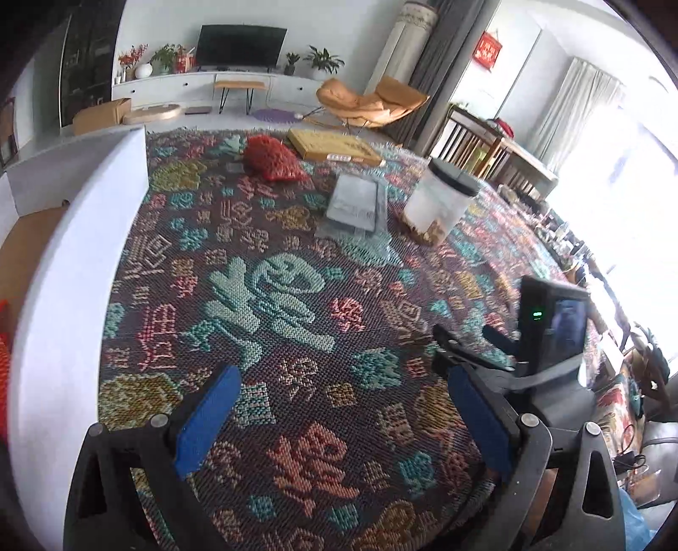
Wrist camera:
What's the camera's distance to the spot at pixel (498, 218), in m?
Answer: approx. 0.624 meters
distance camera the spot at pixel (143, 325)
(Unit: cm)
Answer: approx. 18.7 centimeters
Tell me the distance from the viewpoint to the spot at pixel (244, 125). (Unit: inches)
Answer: approx. 68.4 inches
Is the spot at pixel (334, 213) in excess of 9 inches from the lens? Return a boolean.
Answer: true
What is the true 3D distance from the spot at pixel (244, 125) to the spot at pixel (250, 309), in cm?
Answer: approx. 217.3 centimeters
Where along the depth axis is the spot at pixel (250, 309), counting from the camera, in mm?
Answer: approx. 238 millimeters
